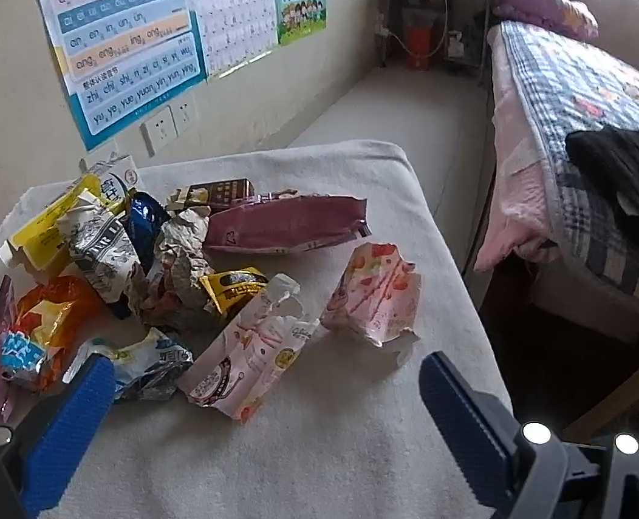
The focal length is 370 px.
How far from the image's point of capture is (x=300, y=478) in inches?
8.08

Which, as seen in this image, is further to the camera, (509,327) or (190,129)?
(190,129)

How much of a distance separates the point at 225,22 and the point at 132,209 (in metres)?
0.796

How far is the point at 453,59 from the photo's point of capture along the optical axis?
1954 millimetres

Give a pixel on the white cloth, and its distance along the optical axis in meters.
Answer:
(271,507), 0.191 meters

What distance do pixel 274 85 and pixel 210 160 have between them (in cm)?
84.6

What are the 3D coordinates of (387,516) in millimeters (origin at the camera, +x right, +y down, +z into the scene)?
(47, 156, 187)

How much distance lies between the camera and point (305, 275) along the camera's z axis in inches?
12.68

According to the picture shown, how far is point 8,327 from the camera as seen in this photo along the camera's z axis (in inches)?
9.49

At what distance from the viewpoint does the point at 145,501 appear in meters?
0.184

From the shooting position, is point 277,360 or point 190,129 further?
point 190,129

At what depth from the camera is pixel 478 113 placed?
1.629 m

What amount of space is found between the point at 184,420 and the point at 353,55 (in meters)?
1.898

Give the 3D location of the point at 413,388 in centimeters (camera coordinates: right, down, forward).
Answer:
(6.8, 9.1, 24.9)

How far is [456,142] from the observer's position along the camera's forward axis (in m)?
1.409

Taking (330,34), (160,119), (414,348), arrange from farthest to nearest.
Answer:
(330,34)
(160,119)
(414,348)

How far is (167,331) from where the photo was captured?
266mm

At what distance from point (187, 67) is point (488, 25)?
178.9cm
